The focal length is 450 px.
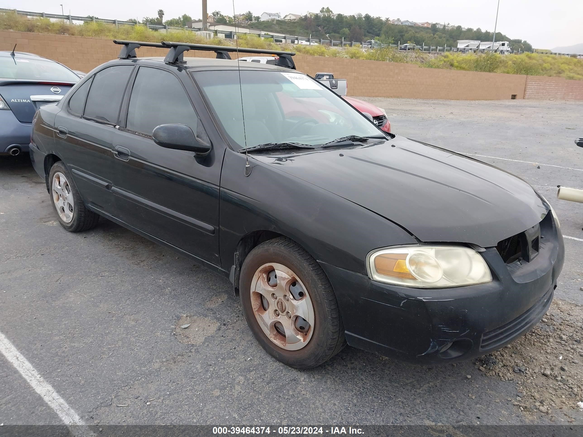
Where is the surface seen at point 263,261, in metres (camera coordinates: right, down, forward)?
(-0.15, 0.24, 2.47)

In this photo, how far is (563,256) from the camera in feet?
8.56

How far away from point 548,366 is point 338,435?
52.6 inches

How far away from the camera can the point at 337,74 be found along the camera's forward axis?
87.4ft

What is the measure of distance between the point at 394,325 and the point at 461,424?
2.02 ft

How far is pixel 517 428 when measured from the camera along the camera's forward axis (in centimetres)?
211

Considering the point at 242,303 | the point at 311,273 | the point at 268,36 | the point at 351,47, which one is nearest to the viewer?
the point at 311,273

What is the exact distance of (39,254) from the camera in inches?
155

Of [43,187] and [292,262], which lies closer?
[292,262]

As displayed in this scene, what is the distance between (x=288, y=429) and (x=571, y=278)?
284 centimetres

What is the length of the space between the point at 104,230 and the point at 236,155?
98.4 inches

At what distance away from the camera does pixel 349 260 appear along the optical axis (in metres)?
2.09

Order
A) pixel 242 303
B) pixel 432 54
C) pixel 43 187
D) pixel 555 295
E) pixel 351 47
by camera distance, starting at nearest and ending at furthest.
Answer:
pixel 242 303
pixel 555 295
pixel 43 187
pixel 351 47
pixel 432 54

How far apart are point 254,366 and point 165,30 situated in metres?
30.5

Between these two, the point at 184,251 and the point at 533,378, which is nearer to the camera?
the point at 533,378

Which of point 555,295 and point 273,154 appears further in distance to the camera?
point 555,295

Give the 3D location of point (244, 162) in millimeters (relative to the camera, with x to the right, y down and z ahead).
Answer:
(-271, -329, 2611)

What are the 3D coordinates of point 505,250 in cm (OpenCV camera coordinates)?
(108, 16, 226)

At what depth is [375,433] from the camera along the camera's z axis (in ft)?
6.81

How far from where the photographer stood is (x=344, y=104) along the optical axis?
3.83m

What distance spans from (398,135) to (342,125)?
54cm

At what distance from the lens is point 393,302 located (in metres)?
2.00

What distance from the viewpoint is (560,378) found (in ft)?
8.02
